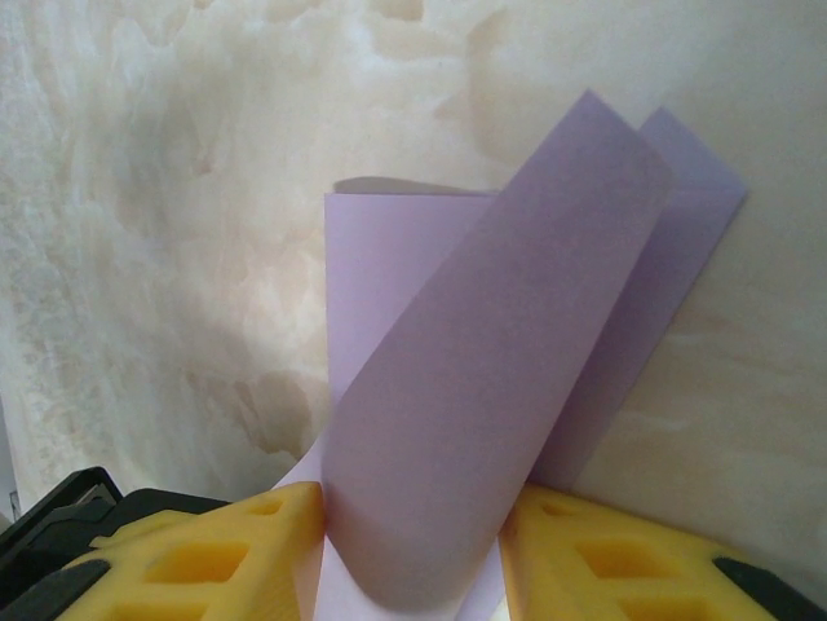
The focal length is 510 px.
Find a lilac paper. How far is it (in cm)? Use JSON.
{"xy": [427, 459], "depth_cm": 8.1}
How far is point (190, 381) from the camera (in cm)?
18.5
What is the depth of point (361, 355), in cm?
11.5
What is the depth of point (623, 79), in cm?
6.9
